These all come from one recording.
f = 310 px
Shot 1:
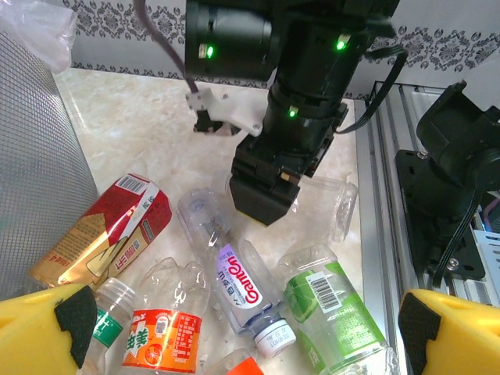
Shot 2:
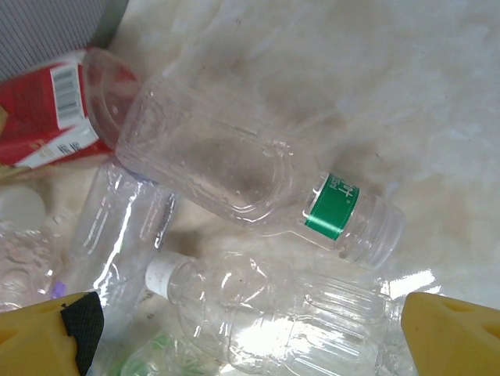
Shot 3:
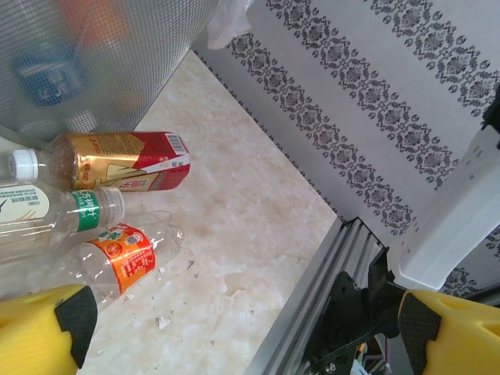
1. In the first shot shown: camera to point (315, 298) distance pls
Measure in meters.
0.253 m
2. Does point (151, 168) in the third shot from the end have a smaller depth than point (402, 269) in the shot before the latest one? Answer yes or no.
no
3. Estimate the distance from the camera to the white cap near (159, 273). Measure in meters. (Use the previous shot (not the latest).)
0.203 m
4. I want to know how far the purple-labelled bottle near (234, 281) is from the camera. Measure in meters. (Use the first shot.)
0.267 m
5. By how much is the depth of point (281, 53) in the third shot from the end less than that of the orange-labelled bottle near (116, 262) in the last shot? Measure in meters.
0.049 m
